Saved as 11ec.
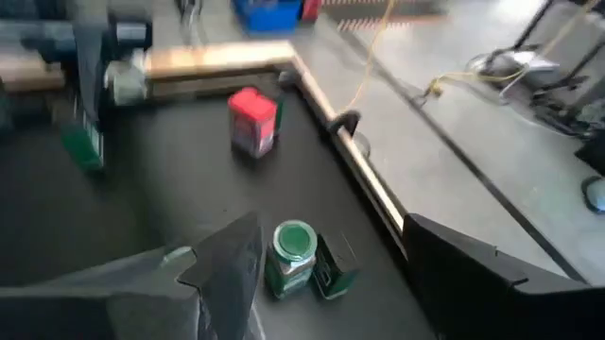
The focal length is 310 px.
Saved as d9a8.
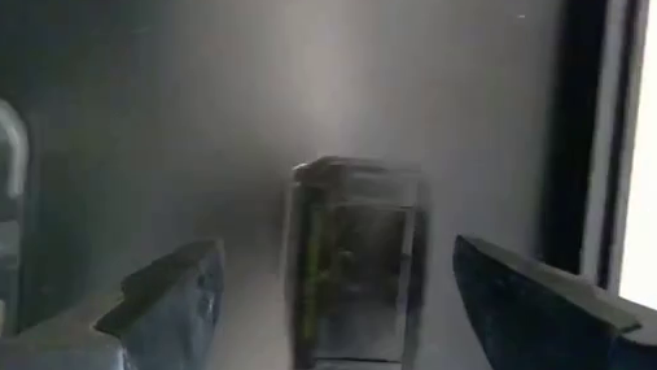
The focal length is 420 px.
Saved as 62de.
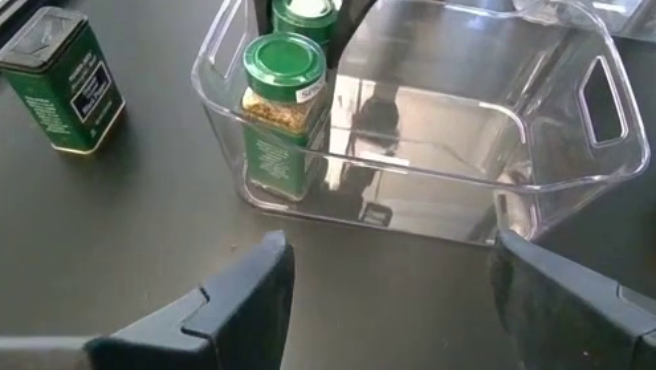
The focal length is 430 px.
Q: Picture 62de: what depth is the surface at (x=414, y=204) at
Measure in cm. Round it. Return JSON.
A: {"estimate_cm": 27}
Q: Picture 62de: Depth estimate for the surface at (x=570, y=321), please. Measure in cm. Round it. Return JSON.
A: {"estimate_cm": 7}
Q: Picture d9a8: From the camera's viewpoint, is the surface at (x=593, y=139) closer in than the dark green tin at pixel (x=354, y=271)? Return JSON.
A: {"estimate": false}
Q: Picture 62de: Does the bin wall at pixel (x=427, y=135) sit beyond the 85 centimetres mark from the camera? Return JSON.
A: {"estimate": false}
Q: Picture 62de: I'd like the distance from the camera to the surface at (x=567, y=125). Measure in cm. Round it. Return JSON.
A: {"estimate_cm": 30}
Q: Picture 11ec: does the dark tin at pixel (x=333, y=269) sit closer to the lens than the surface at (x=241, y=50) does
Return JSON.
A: {"estimate": true}
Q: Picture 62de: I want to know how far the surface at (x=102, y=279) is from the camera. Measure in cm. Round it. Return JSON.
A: {"estimate_cm": 28}
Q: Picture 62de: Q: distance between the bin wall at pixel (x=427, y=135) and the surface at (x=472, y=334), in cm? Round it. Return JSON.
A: {"estimate_cm": 16}
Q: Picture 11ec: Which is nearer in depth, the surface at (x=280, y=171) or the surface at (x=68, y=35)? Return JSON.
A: {"estimate": "surface at (x=68, y=35)"}
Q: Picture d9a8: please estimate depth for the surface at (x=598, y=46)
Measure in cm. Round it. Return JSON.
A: {"estimate_cm": 20}
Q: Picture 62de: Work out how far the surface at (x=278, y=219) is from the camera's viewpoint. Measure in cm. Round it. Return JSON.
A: {"estimate_cm": 31}
